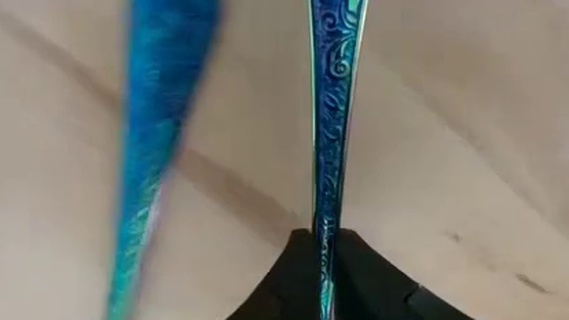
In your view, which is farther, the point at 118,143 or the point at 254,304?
the point at 118,143

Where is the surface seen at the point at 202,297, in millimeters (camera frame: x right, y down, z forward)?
(-25, 43, 138)

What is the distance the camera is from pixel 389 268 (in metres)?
0.082

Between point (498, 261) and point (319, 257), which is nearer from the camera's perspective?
point (319, 257)

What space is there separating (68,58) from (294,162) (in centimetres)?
6.3

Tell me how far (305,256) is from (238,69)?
5.1 cm

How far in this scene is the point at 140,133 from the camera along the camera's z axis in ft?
0.386

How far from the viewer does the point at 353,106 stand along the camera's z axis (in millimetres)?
117

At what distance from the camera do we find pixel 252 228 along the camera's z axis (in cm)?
12.9

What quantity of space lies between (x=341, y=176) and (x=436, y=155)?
0.028 metres

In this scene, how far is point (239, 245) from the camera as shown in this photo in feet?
0.431

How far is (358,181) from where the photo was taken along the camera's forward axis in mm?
125

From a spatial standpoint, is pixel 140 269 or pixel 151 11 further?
pixel 140 269

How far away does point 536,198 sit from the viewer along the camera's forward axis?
0.423ft

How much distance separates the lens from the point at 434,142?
12.2cm

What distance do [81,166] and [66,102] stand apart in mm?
18

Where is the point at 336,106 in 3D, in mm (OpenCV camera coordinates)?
(12, -13, 108)

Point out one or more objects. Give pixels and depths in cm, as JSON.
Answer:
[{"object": "wooden table", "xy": [539, 127], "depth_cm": 12.1}]
